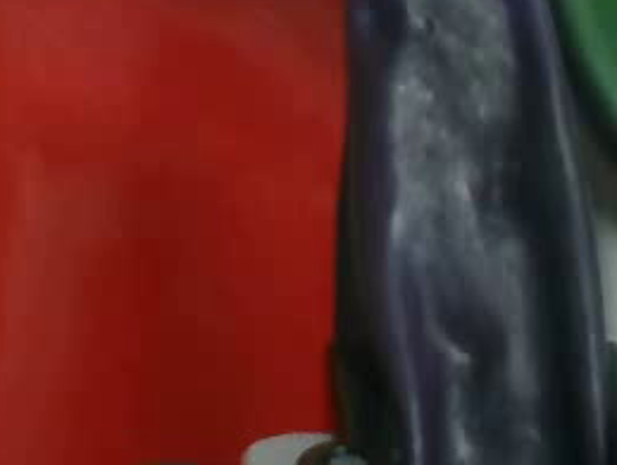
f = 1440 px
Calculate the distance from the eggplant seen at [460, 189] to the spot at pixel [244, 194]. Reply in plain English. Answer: About 15.0 cm.
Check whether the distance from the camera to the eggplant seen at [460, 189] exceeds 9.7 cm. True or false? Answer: True
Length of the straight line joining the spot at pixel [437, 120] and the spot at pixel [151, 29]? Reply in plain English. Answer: Somewhere around 16.6 cm.
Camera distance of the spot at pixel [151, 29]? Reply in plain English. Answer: It's 32.4 cm away.
